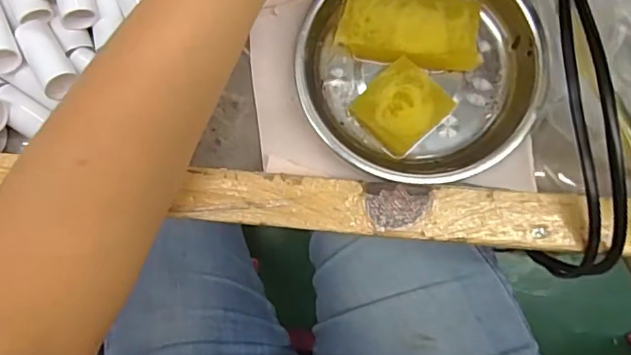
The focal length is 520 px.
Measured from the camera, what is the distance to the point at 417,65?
304 millimetres

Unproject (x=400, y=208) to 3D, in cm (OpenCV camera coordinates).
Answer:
(4.3, 1.6, 28.8)

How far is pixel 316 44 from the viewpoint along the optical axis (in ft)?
1.00

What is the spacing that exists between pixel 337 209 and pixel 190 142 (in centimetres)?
9.0

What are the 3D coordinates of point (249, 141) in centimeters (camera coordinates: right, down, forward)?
(-4.0, -2.2, 30.5)

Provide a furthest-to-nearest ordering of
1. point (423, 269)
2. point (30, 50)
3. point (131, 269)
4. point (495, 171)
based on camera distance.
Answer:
point (423, 269) → point (495, 171) → point (30, 50) → point (131, 269)

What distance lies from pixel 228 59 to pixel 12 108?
142 millimetres

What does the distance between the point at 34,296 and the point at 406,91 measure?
0.705ft

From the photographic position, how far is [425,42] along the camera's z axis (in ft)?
0.98

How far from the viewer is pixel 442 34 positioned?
301 mm

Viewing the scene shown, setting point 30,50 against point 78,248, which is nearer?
point 78,248

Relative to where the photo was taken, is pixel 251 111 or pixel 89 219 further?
pixel 251 111

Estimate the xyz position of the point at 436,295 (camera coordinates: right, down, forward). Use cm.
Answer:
(8.5, 8.5, 40.7)

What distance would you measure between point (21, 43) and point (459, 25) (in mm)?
248

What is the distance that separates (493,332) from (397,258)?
82mm

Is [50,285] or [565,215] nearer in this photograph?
[50,285]

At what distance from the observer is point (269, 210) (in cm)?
28.2

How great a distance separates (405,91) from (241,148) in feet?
0.32

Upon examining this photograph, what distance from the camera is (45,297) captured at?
193 mm

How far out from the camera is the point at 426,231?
288 mm

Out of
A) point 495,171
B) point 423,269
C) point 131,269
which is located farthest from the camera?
point 423,269

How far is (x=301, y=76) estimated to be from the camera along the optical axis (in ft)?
0.96

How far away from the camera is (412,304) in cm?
40.8
